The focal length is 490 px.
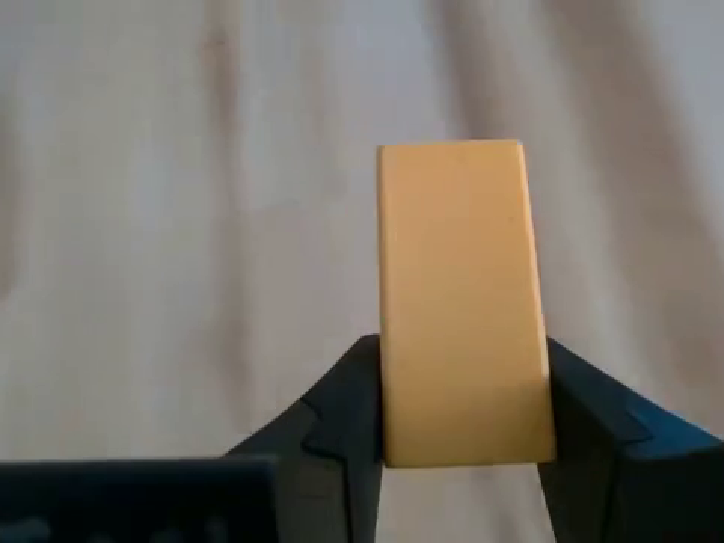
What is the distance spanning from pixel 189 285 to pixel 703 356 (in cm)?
18.9

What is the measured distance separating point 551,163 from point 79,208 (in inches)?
7.56

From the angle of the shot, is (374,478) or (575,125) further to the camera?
(575,125)

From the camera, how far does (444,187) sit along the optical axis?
0.090 metres

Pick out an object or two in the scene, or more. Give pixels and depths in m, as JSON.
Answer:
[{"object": "orange block", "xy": [460, 302], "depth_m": 0.084}]

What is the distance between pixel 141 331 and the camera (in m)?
0.191

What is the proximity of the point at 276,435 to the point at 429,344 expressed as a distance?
30mm

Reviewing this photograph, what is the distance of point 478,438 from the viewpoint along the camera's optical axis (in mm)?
78

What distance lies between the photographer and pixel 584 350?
16.5 cm

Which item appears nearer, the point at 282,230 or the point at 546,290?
the point at 546,290

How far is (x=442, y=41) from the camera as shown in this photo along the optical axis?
0.685 ft

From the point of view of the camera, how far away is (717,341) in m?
0.159

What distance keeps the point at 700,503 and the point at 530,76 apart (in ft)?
0.623

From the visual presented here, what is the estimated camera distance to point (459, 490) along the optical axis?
0.522ft

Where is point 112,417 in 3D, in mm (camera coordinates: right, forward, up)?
(-89, 183, -53)

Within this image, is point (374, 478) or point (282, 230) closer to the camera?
point (374, 478)

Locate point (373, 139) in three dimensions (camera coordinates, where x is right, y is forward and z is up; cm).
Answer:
(0.5, 20.0, 5.4)

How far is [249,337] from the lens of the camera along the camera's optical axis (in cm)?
18.4
